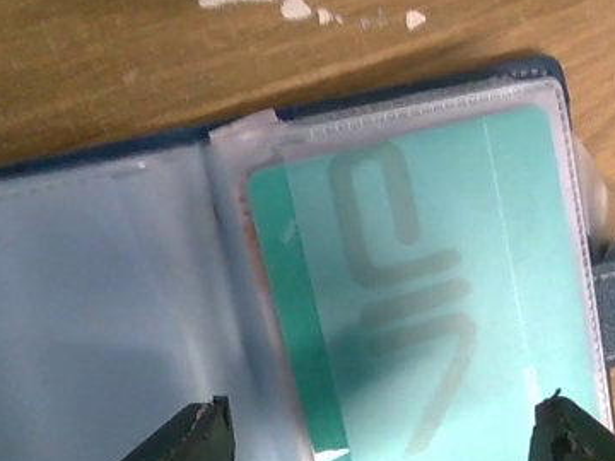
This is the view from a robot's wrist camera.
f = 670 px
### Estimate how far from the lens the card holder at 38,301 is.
From the lens, the card holder at 38,301 is about 9.8cm away.

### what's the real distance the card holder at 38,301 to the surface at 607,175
In the real scene, the card holder at 38,301 and the surface at 607,175 are separated by 11.5cm, point to point.

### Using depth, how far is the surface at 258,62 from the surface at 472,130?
The direct distance between the surface at 258,62 and the surface at 472,130 works out to 3.9cm.

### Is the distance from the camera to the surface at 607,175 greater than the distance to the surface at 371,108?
yes

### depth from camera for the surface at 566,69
The range from the camera to the surface at 566,69 is 13.6cm.

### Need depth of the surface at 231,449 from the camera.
The surface at 231,449 sits 10.7cm from the camera.

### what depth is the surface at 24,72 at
Relative to the camera, the surface at 24,72 sits at a depth of 10.6cm.

